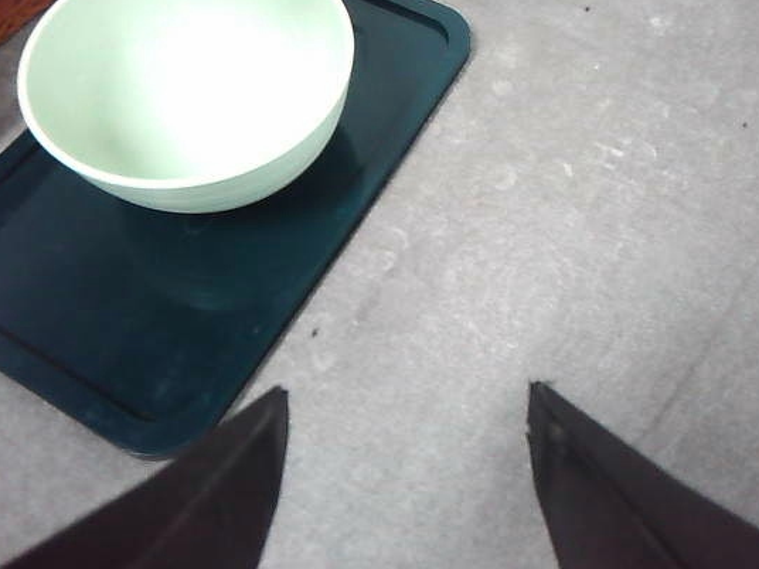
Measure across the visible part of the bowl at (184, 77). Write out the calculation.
Actual span ≈ 13.4 cm
Edges: (26, 41), (343, 104)
Span in pixels = √((343 − 26)² + (104 − 41)²) = 323 px
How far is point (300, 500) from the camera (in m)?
0.241
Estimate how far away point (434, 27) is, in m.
0.349
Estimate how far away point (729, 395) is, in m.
0.262
